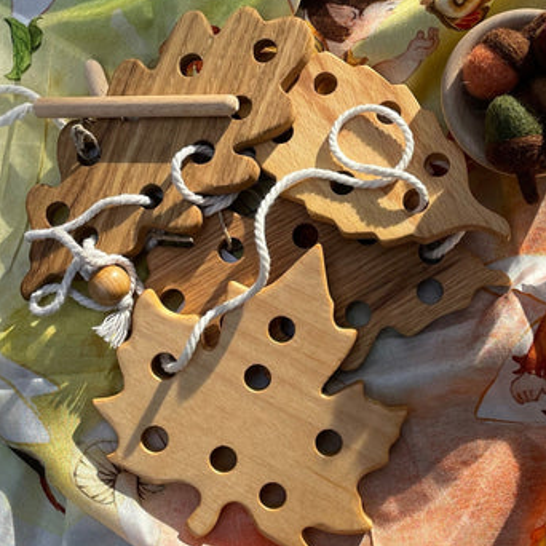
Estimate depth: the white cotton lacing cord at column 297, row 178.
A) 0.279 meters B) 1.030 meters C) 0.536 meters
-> C
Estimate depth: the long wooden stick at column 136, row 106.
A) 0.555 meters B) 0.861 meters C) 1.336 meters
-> A
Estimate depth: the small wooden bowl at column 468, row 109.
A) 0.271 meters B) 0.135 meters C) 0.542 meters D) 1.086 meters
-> C
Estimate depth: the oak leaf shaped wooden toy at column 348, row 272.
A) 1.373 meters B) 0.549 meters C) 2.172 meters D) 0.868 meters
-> B
